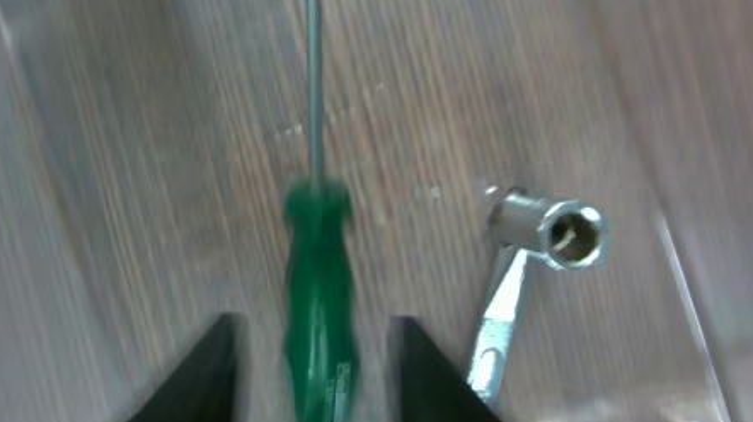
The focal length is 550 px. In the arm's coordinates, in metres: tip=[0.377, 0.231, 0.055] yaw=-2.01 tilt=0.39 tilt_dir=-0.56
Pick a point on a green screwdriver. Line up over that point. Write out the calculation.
Green screwdriver: at (319, 339)
Where the gripper would land: (306, 249)
Error right in the picture ≈ 0.003 m
Error up in the picture ≈ -0.026 m
Picture right, in the arm's axes = (cos(yaw), sin(yaw)) = (cos(-2.01), sin(-2.01)) = (-0.425, -0.905)
Picture up, in the arm's axes = (-sin(yaw), cos(yaw)) = (0.905, -0.425)
Move = error right * picture right + error up * picture up = 0.003 * (-0.425, -0.905) + (-0.026) * (0.905, -0.425) = (-0.025, 0.008) m
New position = tip + move = (0.377, 0.231) + (-0.025, 0.008) = (0.352, 0.239) m
Length of the move = sqrt((-0.025)^2 + 0.008^2) = 0.026 m
Lined up to begin with (within 0.02 m)? 0.026 >= 0.02, so no
